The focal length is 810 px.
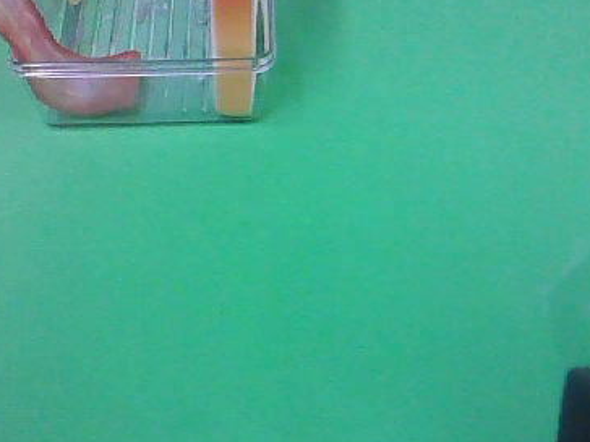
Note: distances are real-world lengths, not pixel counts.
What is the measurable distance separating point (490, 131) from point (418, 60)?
0.062 m

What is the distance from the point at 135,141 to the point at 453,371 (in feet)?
0.656

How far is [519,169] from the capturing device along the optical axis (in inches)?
16.56

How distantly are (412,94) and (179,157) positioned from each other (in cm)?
13.3

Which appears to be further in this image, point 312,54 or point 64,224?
point 312,54

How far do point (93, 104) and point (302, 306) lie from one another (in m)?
0.153

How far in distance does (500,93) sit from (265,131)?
0.130 m

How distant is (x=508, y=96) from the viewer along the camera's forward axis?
0.449 meters

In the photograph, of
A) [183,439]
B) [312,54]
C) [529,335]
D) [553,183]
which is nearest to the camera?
[183,439]

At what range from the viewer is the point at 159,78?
40.3 cm

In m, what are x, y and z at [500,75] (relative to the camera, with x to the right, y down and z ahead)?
(0.112, -0.080, 0.458)

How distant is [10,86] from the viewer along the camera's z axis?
0.447 m

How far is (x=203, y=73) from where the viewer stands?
39.8 centimetres

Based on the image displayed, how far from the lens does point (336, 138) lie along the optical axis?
0.430m

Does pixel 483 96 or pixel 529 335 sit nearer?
pixel 529 335

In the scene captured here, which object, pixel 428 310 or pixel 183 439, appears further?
pixel 428 310

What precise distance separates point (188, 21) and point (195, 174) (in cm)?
11.1

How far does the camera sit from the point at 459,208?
40.6cm

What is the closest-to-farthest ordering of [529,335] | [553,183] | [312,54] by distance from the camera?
[529,335] → [553,183] → [312,54]

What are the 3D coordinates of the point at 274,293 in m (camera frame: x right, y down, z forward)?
(-0.009, 0.034, 0.377)

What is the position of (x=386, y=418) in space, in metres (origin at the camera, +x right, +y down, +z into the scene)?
(0.038, 0.083, 0.344)

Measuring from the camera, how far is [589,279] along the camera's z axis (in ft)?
1.262

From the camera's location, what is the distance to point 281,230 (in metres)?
0.397
